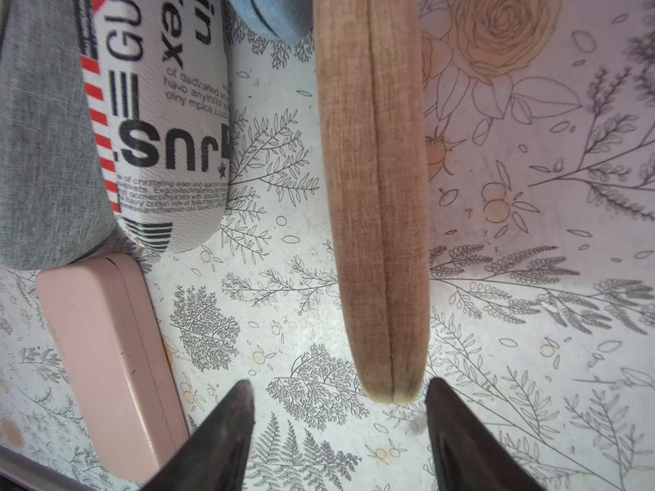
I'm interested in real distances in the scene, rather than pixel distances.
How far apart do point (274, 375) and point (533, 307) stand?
0.493 feet

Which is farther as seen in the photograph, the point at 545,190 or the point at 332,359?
the point at 332,359

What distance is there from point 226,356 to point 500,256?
0.559 ft

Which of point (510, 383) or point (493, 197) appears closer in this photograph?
point (493, 197)

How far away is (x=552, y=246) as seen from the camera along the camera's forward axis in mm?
118

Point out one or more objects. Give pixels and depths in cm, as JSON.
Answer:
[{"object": "tan cloth case", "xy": [375, 191], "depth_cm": 8.0}]

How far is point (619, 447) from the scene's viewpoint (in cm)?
13.1

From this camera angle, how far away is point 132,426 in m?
0.212

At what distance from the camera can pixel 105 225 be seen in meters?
0.180

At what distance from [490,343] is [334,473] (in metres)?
0.134

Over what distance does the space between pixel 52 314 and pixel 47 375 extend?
74mm

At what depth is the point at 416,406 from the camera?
0.161 metres

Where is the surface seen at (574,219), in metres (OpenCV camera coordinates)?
(0.107, -0.011, 0.114)

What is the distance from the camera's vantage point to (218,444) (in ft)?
0.236

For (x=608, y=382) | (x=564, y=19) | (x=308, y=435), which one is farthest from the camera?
(x=308, y=435)

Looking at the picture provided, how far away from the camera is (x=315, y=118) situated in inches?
5.40

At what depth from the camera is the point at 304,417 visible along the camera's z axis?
18.1cm

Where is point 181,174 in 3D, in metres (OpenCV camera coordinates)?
(-0.063, -0.029, 0.122)
